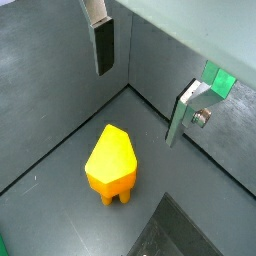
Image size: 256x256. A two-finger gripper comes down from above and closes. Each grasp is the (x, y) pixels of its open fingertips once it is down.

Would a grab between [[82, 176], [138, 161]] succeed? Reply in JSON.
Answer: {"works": true}

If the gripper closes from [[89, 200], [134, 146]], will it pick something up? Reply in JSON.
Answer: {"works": true}

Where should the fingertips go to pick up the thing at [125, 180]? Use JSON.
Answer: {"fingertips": [[81, 175], [142, 167]]}

